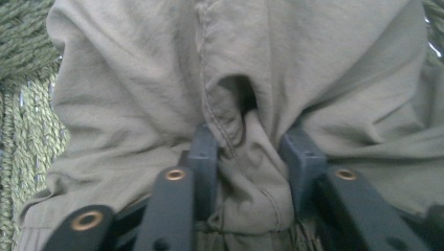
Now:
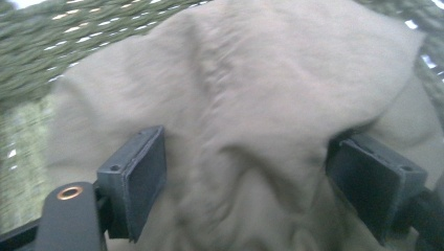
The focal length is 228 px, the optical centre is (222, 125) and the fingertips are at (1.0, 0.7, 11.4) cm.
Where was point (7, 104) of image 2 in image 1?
[15, 81]
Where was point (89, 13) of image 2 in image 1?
out of view
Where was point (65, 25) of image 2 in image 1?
out of view
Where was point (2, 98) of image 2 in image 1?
[8, 75]
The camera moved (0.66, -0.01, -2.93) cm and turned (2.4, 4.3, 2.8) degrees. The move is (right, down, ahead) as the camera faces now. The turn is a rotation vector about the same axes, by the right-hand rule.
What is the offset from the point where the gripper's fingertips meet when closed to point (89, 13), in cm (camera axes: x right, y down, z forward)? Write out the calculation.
Match in image 1: out of view, so can't triangulate
Depth: about 16.8 cm
Right of the camera: about -9.9 cm
Down from the camera: about -8.4 cm
From the fingertips = (right, down, depth) - fingertips = (-9.9, -8.4, 16.8) - (1.0, 0.7, 11.4) = (-10.9, -9.1, 5.4) cm
Would closing now pinch that exact spot? no
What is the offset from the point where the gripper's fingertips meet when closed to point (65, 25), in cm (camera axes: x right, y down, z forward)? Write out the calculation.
Match in image 1: out of view, so can't triangulate
Depth: about 16.8 cm
Right of the camera: about -11.7 cm
Down from the camera: about -7.5 cm
From the fingertips = (right, down, depth) - fingertips = (-11.7, -7.5, 16.8) - (1.0, 0.7, 11.4) = (-12.7, -8.2, 5.4) cm
Would closing now pinch that exact spot? no
